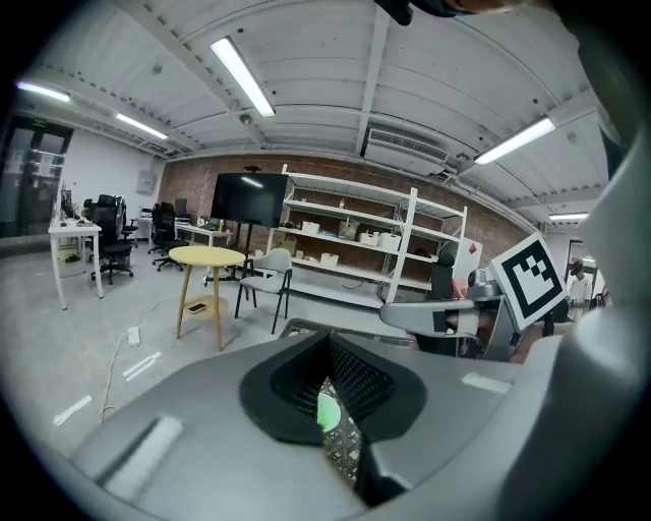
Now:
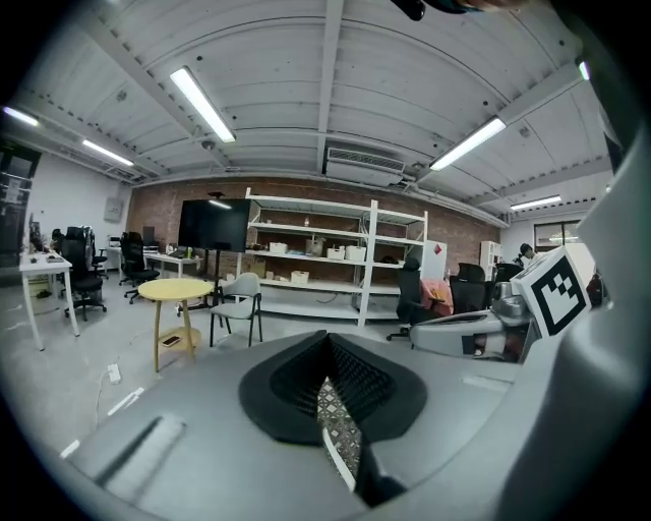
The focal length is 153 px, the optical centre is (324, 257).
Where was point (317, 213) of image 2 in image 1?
[353, 196]
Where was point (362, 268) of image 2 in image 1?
[394, 257]
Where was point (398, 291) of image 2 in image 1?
[428, 286]
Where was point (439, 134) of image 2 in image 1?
[486, 127]
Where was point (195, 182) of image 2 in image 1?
[230, 158]
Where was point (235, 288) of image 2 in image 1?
[266, 263]
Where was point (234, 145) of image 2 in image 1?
[272, 121]
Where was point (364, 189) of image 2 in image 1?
[403, 176]
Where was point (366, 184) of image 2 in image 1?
[406, 171]
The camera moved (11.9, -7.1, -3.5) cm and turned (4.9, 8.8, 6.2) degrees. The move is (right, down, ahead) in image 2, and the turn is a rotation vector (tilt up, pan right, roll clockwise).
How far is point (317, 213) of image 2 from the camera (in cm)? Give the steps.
Match in image 1: (353, 196)
Lens distortion: small
With the camera's turn undone = (353, 196) rotated by (-4.9, -8.8, -6.2) degrees = (323, 210)
Shift in x = 323 − 317 = 6 px, too small to triangulate
Depth by eye ≈ 284.1 cm
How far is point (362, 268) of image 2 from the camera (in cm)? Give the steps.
Match in image 1: (394, 257)
Lens distortion: small
With the camera's turn undone = (394, 257) rotated by (-4.9, -8.8, -6.2) degrees = (368, 264)
Shift in x = 368 − 362 = 6 px, too small to triangulate
Depth by eye ≈ 283.2 cm
